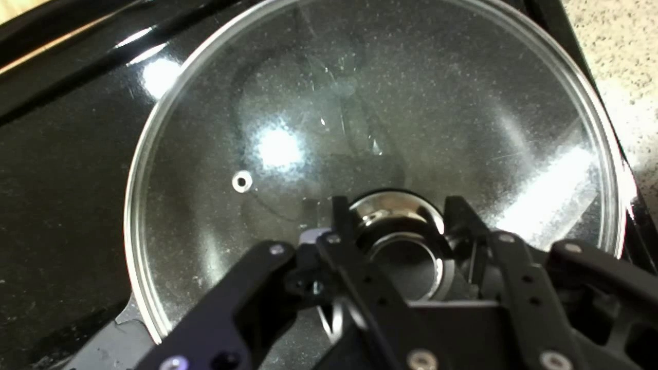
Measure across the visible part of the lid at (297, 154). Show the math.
Physical size ≈ 26.9 cm
Opposite edges: (128, 186), (595, 98)
Size in the image = √((595 - 128)² + (186 - 98)²) = 475 px
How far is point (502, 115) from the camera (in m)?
0.243
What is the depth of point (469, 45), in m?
0.230
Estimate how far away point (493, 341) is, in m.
0.084
